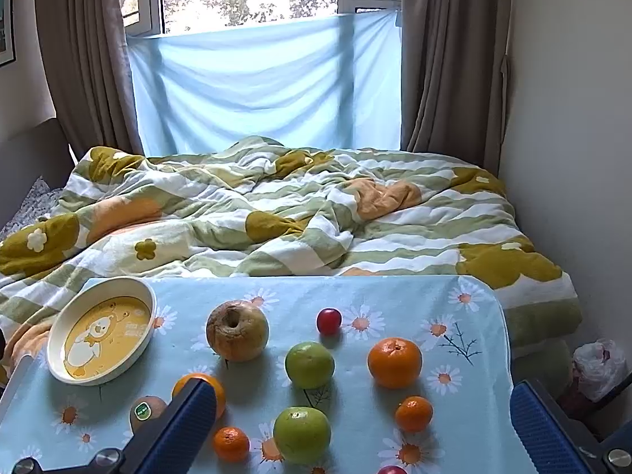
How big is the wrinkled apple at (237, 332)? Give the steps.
Physical span ≈ 7.1 cm
Endpoints: (235, 300), (239, 363)
Span in pixels = √((239 − 235)² + (363 − 300)²) = 63 px
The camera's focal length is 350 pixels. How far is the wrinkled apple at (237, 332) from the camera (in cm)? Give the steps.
Distance = focal length × physical span / span in pixels = 350 × 7.1 / 63 = 39.4 cm
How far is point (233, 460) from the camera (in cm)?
28.7
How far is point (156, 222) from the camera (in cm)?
88.1
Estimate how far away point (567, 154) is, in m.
0.855
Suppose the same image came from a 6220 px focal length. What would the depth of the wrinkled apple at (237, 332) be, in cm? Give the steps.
Distance = focal length × physical span / span in pixels = 6220 × 7.1 / 63 = 701.0 cm
